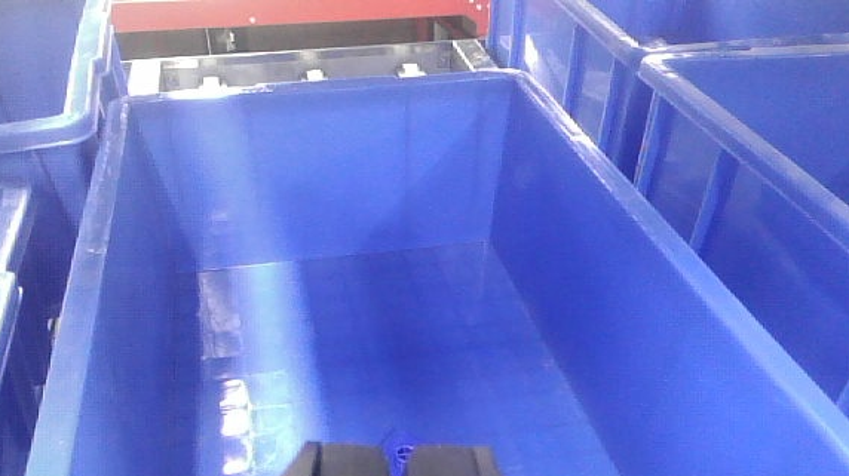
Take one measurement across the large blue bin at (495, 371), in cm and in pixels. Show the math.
True size ≈ 35.7 cm
Endpoints: (53, 359), (811, 381)
Apparent size = sqrt((811 - 53)^2 + (381 - 359)^2) = 758 px
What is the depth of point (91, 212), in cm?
46.8
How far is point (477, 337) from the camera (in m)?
0.619
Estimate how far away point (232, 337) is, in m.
0.622
